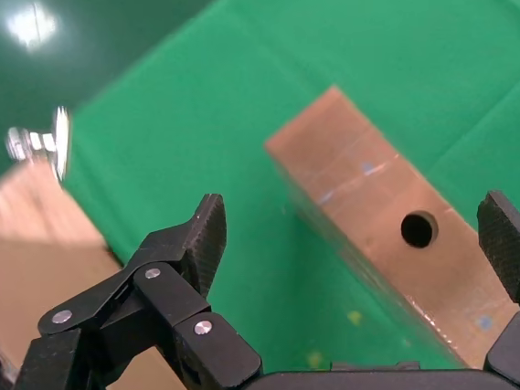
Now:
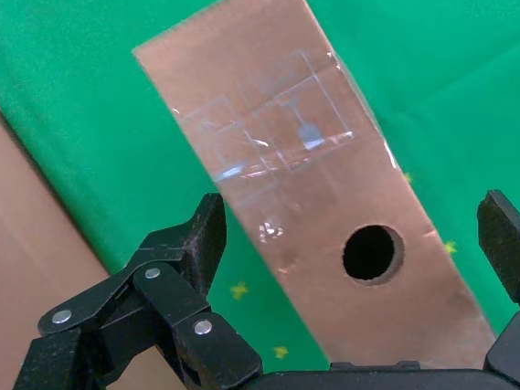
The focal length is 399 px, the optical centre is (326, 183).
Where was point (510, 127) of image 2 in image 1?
[502, 176]
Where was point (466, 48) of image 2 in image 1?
[448, 124]
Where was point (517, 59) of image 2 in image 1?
[491, 124]
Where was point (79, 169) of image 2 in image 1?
hidden
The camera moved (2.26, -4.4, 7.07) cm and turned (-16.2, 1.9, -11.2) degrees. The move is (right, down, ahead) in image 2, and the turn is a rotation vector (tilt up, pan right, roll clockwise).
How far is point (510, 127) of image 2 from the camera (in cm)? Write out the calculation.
Same point in image 1: (502, 176)
Lens distortion: small
Corrected for the turn = (502, 176) rotated by (16.2, -1.9, 11.2) degrees = (501, 96)
Disparity in y = 96 - 127 = -31 px
Pixels from centre = 96 - 183 = -87 px
Depth = (focal length * move down - pixels from centre * move ahead) / disparity = (399 * (-4.4) - (-87) * 7.07) / (-31) = (-1755.6 - (-615.09)) / (-31) = -1140.51 / (-31) = 36.8 cm
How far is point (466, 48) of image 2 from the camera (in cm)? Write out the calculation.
Same point in image 1: (448, 124)
Lens distortion: small
Corrected for the turn = (448, 124) rotated by (16.2, -1.9, 11.2) degrees = (464, 29)
Disparity in y = 29 - 48 = -19 px
Pixels from centre = 29 - 183 = -154 px
Depth = (focal length * move down - pixels from centre * move ahead) / disparity = (399 * (-4.4) - (-154) * 7.07) / (-19) = (-1755.6 - (-1088.78)) / (-19) = -666.82 / (-19) = 35.1 cm
